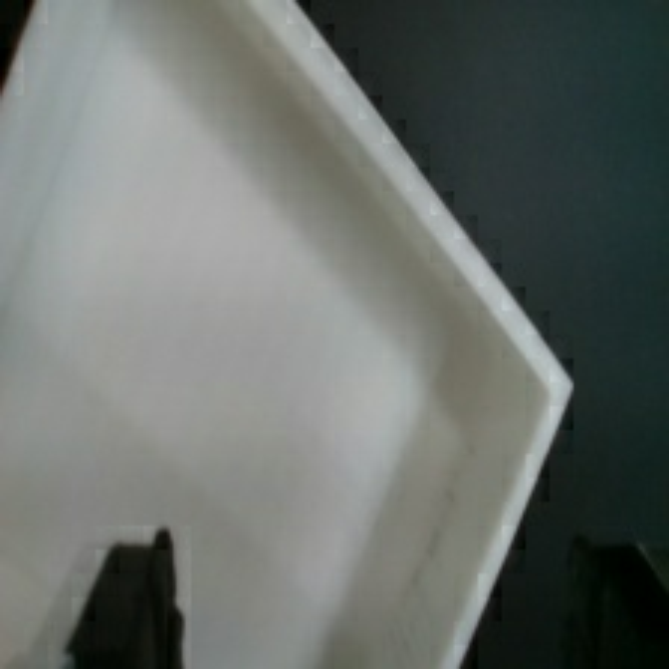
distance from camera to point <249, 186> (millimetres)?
124 mm

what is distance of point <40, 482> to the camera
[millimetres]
119 mm

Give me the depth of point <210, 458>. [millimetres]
128 mm

